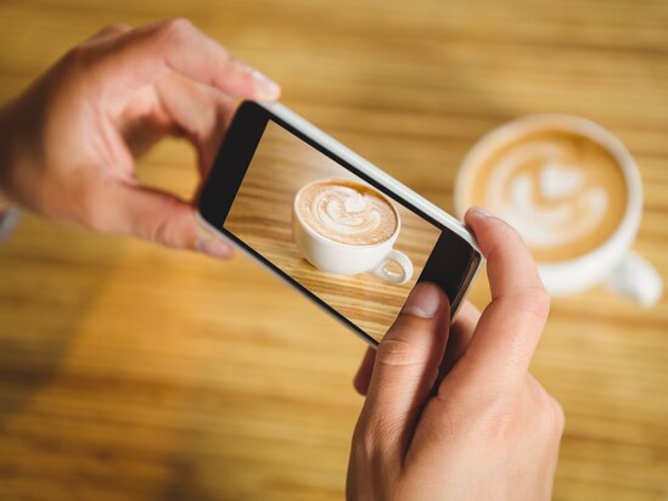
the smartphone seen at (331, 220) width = 60 mm.
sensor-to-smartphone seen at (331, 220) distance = 408 mm.
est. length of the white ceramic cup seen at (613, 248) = 109 mm.
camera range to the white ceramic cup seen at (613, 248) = 435 mm.
